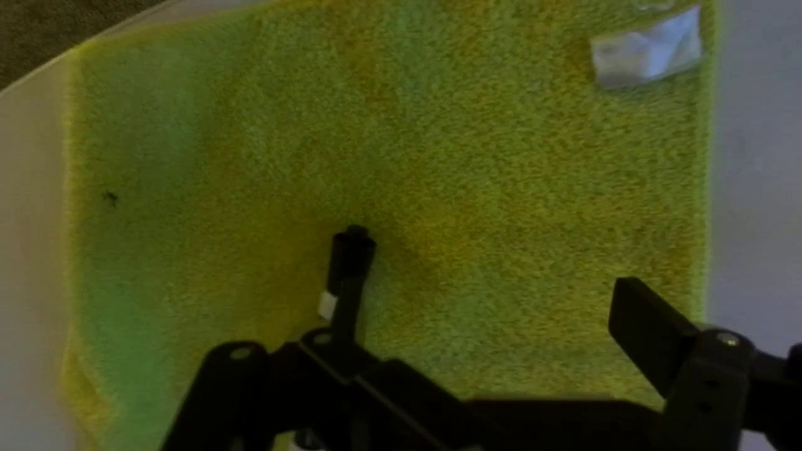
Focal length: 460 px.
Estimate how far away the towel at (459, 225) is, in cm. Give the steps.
Real size ≈ 28.6 cm
Opposite edges: (66, 225), (707, 225)
Size in pixels = 707 − 66 = 641 px
Depth = focal length × real size / size in pixels = 460 × 28.6 / 641 = 20.5 cm
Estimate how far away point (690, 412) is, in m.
0.08
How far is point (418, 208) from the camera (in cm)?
20.2
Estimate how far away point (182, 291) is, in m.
0.23
